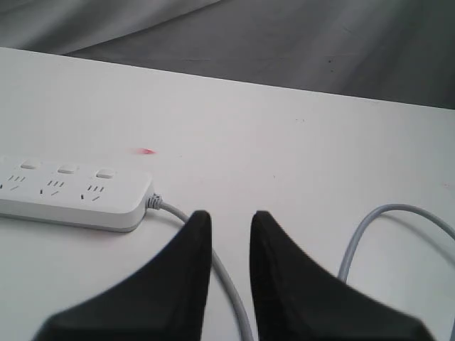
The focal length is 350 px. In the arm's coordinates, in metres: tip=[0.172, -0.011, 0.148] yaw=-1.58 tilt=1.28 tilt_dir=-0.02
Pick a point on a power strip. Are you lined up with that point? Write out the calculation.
Power strip: at (92, 197)
Spot straight below the gripper: below the image
Gap right in the image ≈ -0.127 m
Gap up in the image ≈ 0.180 m
Image right, in the arm's axes = (cos(yaw), sin(yaw)) = (cos(-1.58), sin(-1.58)) = (-0.009, -1.000)
Image up, in the arm's axes = (-sin(yaw), cos(yaw)) = (1.000, -0.009)
Move = gap right × image right + gap up × image up = -0.127 × (-0.009, -1.000) + 0.180 × (1.000, -0.009) = (0.181, 0.125) m
Target = tip + move = (0.172, -0.011) + (0.181, 0.125) = (0.353, 0.114) m
Length of the move = √(0.181² + 0.125²) = 0.220 m
Lined up (within 0.02 m)? 0.220 ≥ 0.02, so no
